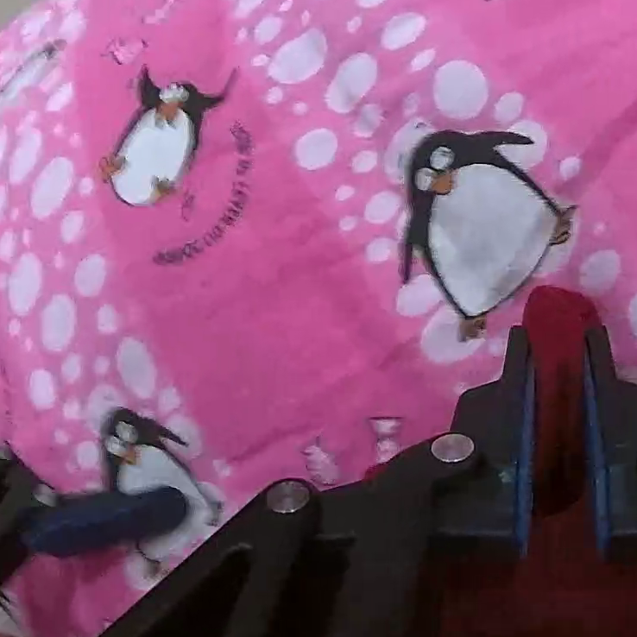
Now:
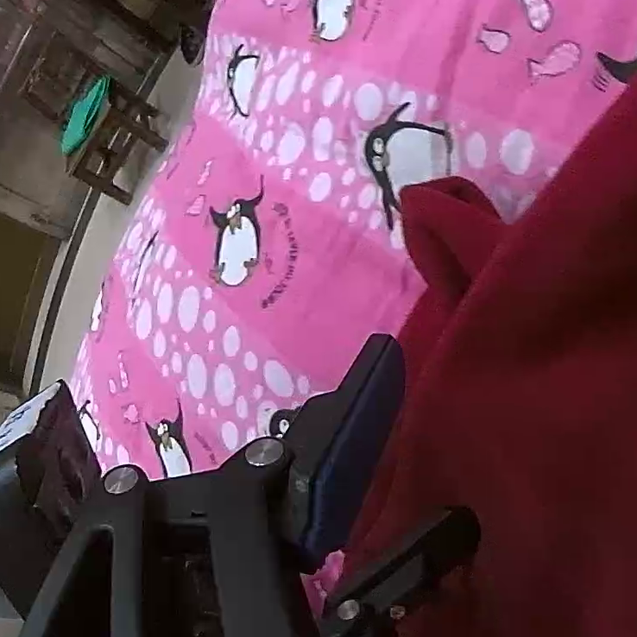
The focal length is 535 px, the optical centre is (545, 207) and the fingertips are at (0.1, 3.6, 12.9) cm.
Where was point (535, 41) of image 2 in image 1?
out of view
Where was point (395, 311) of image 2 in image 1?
[358, 386]
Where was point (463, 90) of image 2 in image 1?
[617, 178]
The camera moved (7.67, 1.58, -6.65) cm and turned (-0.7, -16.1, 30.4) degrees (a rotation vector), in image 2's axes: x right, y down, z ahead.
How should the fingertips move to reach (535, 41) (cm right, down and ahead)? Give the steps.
Match in image 1: out of view, so can't triangulate
Depth by eye ≈ 18.2 cm
Right of the camera ≈ -0.3 cm
Down from the camera ≈ -5.8 cm
Offset = (right, down, depth) − fingertips = (-0.3, -5.8, 18.2) − (0.1, 3.6, 12.9) = (-0.4, -9.4, 5.3) cm
Is that point where the fingertips would close? no
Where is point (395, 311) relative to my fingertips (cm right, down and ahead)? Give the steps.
Match in image 1: (358, 386)
Lens distortion: significant, but it mostly cancels in the depth
Without the rotation = (358, 386) rotated by (0.7, 16.1, -30.4) degrees = (618, 403)
Shift in x = 618 − 395 = 223 px
Pixels from centre = 618 − 545 = 73 px
Depth = (focal length × move right − pixels from centre × move ahead) ÷ shift = (535 × 7.67 − 73 × (-6.65)) ÷ 223 = (4103.45 − (-485.45)) ÷ 223 = 4588.9 ÷ 223 = 20.6 cm
Right of the camera ≈ -6.0 cm
Down from the camera ≈ 4.1 cm
Offset = (right, down, depth) − fingertips = (-6.0, 4.1, 20.6) − (0.1, 3.6, 12.9) = (-6.1, 0.5, 7.7) cm
Is that point where the fingertips would close? no
